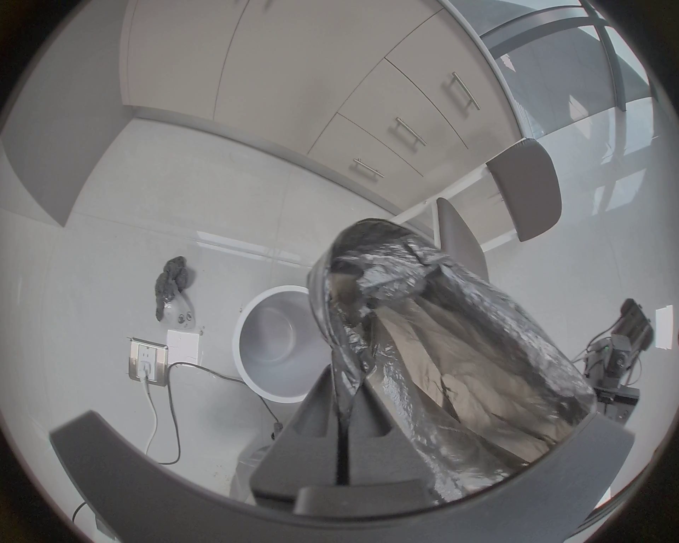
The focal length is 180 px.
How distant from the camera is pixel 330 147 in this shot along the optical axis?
23.76 inches

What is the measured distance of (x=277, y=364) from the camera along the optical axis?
1.597ft

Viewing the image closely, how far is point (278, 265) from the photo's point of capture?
61.0cm

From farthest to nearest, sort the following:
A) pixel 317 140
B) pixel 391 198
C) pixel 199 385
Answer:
pixel 391 198, pixel 317 140, pixel 199 385

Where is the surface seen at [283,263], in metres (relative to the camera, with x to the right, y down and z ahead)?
(-0.195, -0.029, 0.622)

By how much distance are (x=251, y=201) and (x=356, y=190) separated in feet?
1.76

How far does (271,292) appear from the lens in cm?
33.9

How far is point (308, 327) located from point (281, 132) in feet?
2.19

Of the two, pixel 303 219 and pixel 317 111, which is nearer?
pixel 317 111

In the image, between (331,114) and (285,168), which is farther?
(285,168)

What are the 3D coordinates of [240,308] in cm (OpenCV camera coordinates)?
(-30.2, 11.0, 50.8)

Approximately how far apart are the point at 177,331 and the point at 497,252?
168.3 centimetres

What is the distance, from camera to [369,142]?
0.57m

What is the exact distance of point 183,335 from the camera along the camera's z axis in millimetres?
395

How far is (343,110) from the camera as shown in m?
0.46

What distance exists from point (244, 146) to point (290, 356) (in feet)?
2.72

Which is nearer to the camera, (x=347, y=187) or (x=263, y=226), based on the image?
(x=263, y=226)

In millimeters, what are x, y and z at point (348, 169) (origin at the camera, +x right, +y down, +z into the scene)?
(39, -432, 709)

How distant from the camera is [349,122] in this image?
0.50 meters

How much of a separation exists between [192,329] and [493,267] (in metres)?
1.59

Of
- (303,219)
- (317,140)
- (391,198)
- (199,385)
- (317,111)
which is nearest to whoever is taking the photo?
(199,385)

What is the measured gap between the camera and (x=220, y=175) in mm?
542

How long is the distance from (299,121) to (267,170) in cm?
24.2
